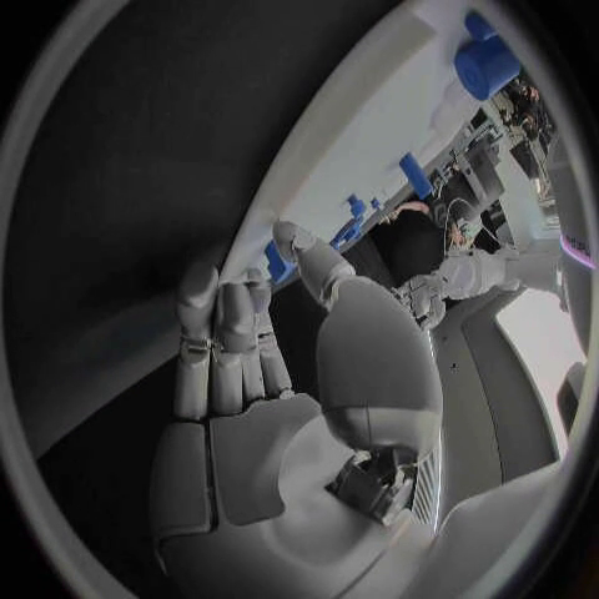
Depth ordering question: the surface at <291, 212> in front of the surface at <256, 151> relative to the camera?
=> no
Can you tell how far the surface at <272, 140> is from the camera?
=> 6.4cm
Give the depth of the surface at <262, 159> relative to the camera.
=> 7.0cm
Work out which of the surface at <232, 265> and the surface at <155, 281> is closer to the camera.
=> the surface at <155, 281>
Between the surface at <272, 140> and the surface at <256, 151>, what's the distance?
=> 0.9cm
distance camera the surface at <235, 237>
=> 10.7cm
